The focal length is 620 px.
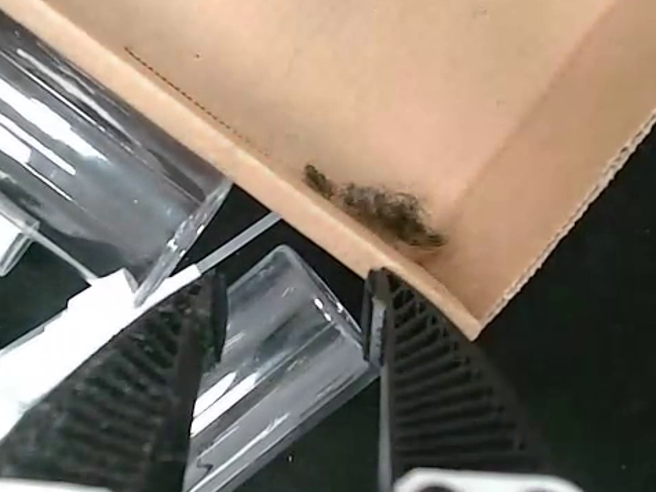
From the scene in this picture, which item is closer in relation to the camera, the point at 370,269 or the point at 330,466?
the point at 370,269

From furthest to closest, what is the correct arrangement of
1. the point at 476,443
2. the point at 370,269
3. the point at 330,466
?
the point at 330,466 > the point at 370,269 > the point at 476,443

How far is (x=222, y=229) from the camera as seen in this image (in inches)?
6.85

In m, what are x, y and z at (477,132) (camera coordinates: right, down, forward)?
(0.041, -0.031, 0.176)

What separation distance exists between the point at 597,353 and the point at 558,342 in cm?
1.3

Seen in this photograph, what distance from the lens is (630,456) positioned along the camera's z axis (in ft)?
0.675

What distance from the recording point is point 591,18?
17.5 centimetres

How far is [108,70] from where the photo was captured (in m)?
0.114

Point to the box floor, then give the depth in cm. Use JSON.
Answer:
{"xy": [301, 28], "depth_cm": 16.5}

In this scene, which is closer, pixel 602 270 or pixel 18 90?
pixel 18 90

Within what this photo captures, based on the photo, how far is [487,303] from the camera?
13.5 centimetres

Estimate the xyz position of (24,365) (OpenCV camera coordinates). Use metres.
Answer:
(-0.081, 0.032, 0.163)

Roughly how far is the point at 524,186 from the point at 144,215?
94 millimetres

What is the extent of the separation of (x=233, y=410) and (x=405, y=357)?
8.9 centimetres

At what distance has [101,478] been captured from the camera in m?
0.081

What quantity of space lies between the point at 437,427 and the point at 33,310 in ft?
0.414

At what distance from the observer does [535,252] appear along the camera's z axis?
0.435 feet

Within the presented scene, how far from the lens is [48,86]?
15.0cm
